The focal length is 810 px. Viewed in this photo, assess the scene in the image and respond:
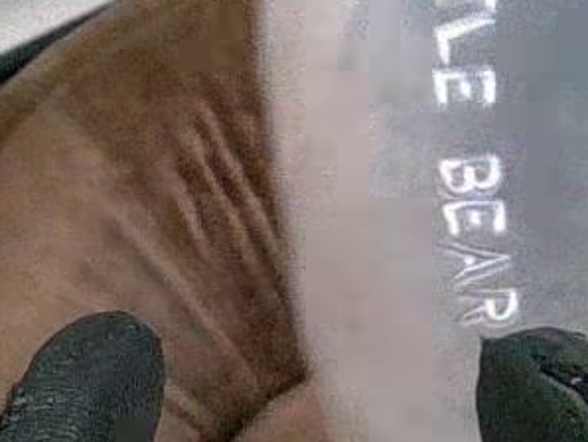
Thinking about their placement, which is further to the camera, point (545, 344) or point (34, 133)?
point (34, 133)

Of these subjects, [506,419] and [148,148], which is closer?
[506,419]

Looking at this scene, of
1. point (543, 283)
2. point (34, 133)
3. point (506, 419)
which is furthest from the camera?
point (34, 133)

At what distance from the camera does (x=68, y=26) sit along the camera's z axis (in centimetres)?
78.1

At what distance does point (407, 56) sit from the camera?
0.979 feet

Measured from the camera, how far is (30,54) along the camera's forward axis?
773mm

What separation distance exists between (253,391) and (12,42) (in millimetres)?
411

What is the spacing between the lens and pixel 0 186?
0.633m

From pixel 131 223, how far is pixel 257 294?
0.439 feet

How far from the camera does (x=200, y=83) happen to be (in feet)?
2.329

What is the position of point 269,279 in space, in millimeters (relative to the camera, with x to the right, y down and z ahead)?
(-21, 54, 727)

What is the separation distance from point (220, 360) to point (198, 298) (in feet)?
0.204

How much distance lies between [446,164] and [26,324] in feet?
1.287

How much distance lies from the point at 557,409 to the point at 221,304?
2.113ft

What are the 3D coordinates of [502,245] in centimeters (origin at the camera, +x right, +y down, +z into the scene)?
(7.5, 0.9, 29.4)

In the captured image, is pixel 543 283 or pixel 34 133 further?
pixel 34 133

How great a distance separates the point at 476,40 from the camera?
11.27 inches

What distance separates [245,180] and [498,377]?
0.624 metres

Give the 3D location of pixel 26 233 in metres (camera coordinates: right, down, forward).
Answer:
(-0.208, 0.010, 0.619)

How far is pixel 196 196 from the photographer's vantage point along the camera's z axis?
700 millimetres

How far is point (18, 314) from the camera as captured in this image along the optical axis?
1.907 feet

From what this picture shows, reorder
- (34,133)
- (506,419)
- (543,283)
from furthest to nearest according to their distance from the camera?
(34,133)
(543,283)
(506,419)

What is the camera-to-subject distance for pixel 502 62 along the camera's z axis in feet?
0.932
